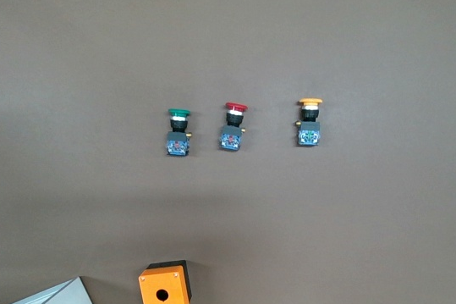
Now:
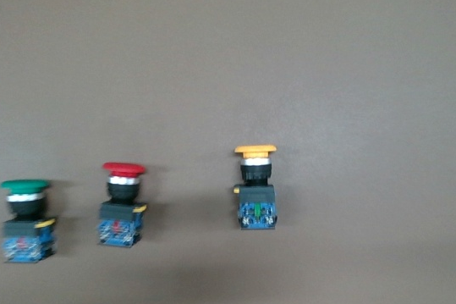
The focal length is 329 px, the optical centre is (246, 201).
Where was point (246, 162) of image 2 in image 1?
[305, 107]
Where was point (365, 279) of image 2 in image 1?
[364, 181]
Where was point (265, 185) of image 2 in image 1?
[314, 121]
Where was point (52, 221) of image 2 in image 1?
[190, 134]
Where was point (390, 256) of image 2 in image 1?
[380, 169]
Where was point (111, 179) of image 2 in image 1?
[230, 111]
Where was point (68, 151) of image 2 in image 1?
[202, 94]
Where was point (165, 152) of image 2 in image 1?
[258, 99]
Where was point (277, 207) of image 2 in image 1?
[319, 134]
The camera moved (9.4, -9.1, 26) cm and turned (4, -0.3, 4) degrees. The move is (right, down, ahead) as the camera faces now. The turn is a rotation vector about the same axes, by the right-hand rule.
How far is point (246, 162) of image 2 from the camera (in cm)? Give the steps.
In image 1: (305, 107)
Lens distortion: small
Without the rotation = (305, 107) rotated by (-4, 0.3, -4) degrees = (300, 127)
Disparity in x = 300 - 246 = 54 px
Pixels from centre = 300 - 246 = 54 px
Depth = (focal length * move right - pixels from centre * move ahead) / disparity = (329 * 9.4 - 54 * 26) / 54 = (3092.6 - 1404) / 54 = 1688.6 / 54 = 31.3 cm
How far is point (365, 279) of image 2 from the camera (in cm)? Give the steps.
In image 1: (364, 181)
Lens distortion: small
Without the rotation = (364, 181) rotated by (-4, 0.3, -4) degrees = (365, 196)
Disparity in y = 196 - 279 = -83 px
Pixels from centre = 196 - 201 = -5 px
Depth = (focal length * move down - pixels from centre * move ahead) / disparity = (329 * (-9.1) - (-5) * 26) / (-83) = (-2993.9 - (-130)) / (-83) = -2863.9 / (-83) = 34.5 cm
